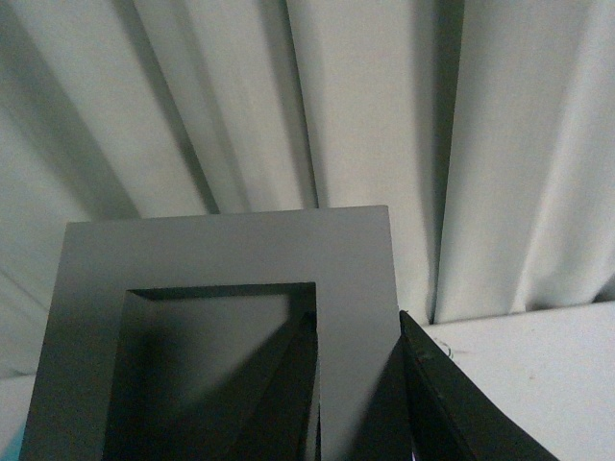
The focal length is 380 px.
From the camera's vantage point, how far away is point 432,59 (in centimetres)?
26.7

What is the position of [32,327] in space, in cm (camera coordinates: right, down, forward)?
(-34.1, 11.4, 46.7)

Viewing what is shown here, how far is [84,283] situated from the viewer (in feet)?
0.317

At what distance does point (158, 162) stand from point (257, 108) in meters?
0.096

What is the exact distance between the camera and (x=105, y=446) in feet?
0.279

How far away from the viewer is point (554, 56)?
241 mm

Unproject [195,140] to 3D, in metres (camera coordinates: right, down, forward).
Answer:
(-0.085, -0.071, 0.288)

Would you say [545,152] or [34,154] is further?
[34,154]

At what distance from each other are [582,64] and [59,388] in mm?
319

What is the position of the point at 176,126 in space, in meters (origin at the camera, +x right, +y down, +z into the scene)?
(-0.102, -0.084, 0.295)

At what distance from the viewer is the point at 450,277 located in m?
0.396

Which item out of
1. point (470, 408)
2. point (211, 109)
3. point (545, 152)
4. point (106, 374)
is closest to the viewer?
point (470, 408)

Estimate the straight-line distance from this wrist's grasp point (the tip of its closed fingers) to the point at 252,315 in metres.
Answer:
0.023

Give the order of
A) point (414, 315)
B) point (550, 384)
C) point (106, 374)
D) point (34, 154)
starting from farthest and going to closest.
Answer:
point (414, 315), point (550, 384), point (34, 154), point (106, 374)

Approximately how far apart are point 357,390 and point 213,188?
0.260 metres

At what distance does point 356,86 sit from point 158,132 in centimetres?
15.1

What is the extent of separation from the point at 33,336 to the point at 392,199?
47.7 cm

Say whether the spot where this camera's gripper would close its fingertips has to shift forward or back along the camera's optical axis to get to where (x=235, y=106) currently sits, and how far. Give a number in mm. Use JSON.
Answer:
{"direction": "forward", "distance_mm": 159}

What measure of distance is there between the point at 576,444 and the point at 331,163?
32.5 cm

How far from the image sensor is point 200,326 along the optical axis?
10.4cm

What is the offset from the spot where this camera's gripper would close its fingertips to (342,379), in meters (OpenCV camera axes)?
(0.000, 0.010, -0.015)

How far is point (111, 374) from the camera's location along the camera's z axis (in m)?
0.089

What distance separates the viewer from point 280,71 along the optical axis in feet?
0.858

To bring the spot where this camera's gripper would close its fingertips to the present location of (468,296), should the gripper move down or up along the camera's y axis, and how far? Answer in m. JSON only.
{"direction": "down", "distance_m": 0.044}

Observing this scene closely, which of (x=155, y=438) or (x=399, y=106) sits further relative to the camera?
(x=399, y=106)

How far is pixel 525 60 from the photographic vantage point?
244mm

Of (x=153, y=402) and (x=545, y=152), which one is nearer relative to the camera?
(x=153, y=402)
